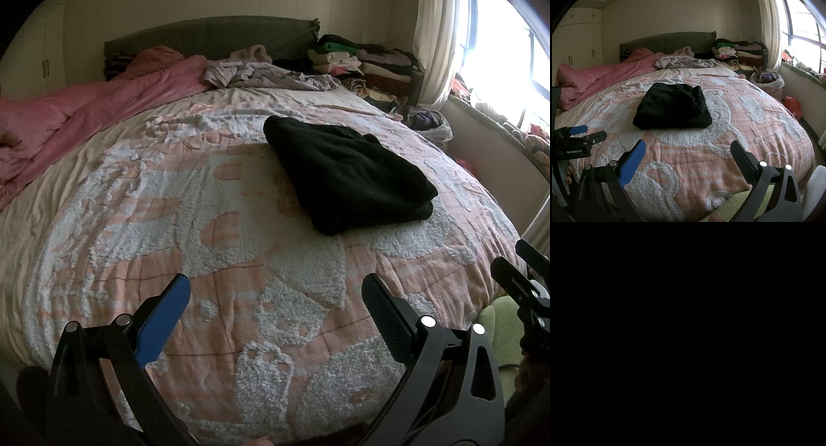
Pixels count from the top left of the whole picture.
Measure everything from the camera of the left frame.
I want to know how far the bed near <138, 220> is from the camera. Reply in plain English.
I'd estimate 0.230 m.
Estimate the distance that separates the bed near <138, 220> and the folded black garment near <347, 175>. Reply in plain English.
roughly 0.259 m
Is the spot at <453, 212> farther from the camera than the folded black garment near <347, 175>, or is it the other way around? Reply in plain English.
I think the spot at <453, 212>.
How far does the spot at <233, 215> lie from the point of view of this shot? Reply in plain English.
Approximately 0.244 m.
